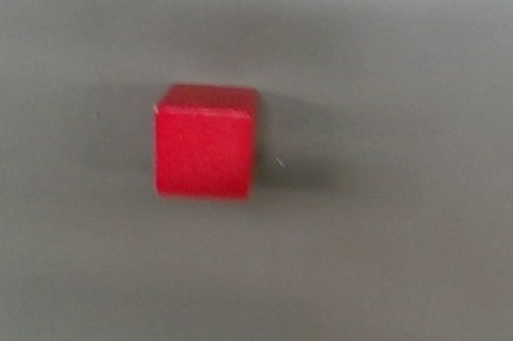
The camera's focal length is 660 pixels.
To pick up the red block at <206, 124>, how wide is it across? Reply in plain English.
5 cm
